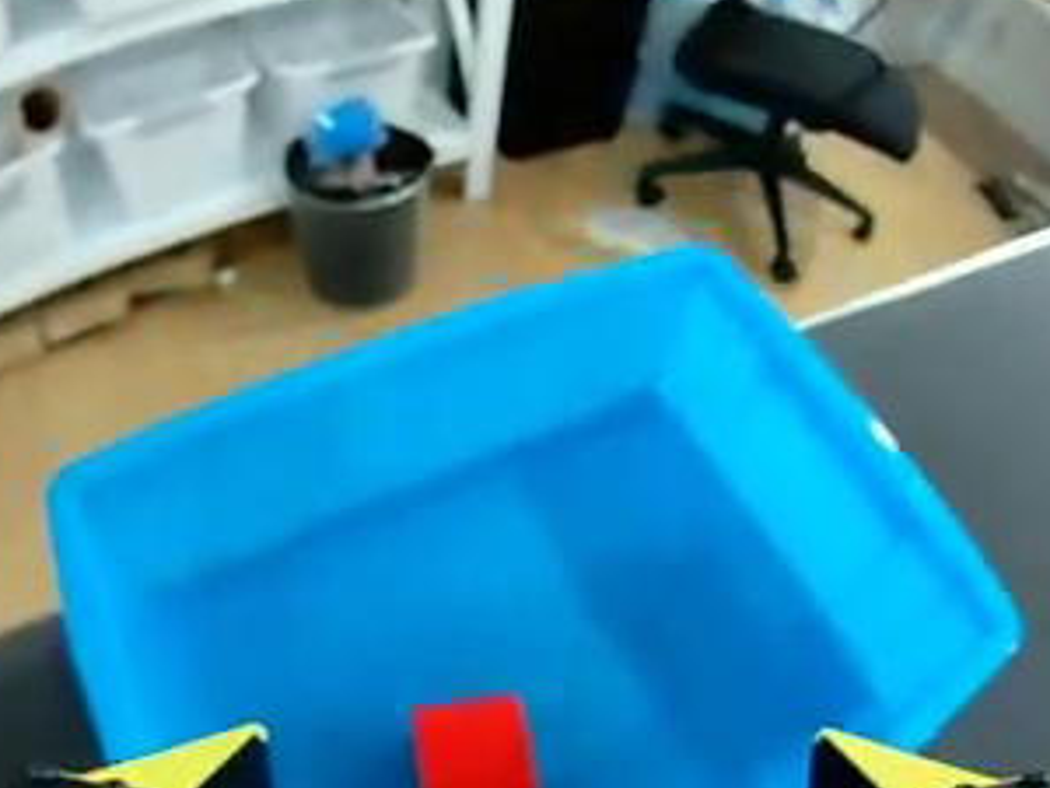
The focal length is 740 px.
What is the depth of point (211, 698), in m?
0.206
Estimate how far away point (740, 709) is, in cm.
23.0
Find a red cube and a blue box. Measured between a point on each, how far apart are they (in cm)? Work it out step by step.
Red cube: at (477, 747), depth ≈ 18.5 cm
Blue box: at (232, 471), depth ≈ 19.8 cm
Difference across the image ≈ 10.2 cm
Depth difference = 19.8 - 18.5 = 1.3 cm
Total distance = √(difference across the image² + depth difference²) = √(10.2² + 1.3²) = 10.3 cm
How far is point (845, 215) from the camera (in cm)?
157.3
